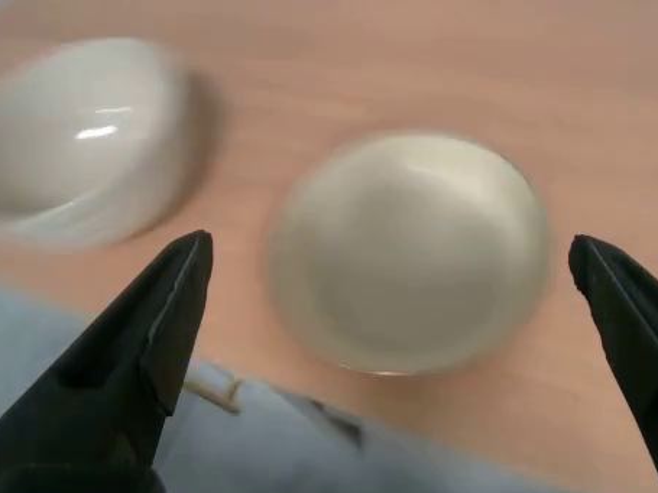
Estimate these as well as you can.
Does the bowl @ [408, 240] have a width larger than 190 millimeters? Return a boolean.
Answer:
False
